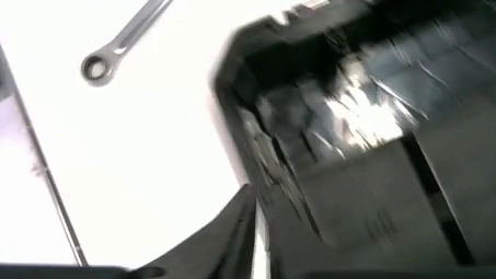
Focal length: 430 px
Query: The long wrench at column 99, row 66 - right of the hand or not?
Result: no
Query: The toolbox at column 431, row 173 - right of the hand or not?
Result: yes
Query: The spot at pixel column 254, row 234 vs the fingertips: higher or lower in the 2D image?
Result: lower
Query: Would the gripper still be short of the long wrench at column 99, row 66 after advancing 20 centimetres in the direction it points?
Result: yes
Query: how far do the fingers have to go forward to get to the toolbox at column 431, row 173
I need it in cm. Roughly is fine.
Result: approximately 9 centimetres
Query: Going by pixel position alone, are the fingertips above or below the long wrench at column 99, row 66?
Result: below
